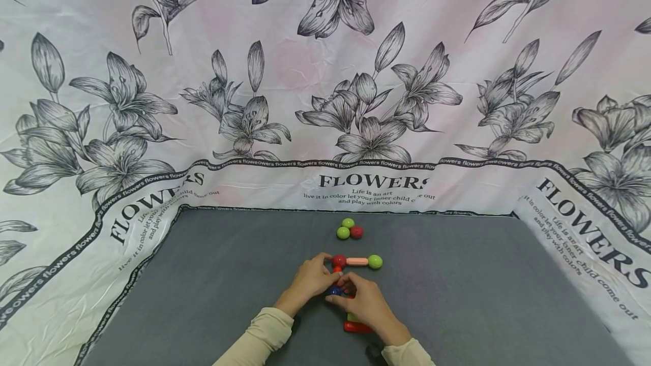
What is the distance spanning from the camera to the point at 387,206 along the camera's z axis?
71.7 cm

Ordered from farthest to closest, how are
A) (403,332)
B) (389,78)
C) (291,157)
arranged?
(291,157)
(389,78)
(403,332)

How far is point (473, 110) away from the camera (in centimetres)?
52.9

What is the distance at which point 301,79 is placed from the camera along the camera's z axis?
1.607ft

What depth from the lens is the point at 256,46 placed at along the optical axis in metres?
0.426

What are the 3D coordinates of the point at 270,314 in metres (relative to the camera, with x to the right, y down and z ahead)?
(-0.086, 0.249, 0.425)

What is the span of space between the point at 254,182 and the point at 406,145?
40.8cm

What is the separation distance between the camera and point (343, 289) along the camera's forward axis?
542mm

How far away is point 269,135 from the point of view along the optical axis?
22.72 inches

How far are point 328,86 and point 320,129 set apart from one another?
10.8 cm

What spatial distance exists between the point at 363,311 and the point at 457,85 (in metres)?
0.512

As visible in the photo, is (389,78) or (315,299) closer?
(389,78)

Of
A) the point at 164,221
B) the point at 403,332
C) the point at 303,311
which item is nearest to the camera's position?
the point at 403,332

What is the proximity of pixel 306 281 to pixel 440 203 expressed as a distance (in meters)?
0.458

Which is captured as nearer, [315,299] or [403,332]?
[403,332]

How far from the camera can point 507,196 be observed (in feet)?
2.275

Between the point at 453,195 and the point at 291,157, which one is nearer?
the point at 291,157

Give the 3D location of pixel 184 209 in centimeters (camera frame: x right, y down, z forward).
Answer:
(-42.2, 9.0, 76.5)

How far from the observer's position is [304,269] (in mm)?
518

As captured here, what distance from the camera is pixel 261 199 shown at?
72.9cm

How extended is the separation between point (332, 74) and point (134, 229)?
23.03 inches

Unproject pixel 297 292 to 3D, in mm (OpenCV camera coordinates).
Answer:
(-43, 226, 464)

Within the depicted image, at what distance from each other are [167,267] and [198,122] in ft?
1.313
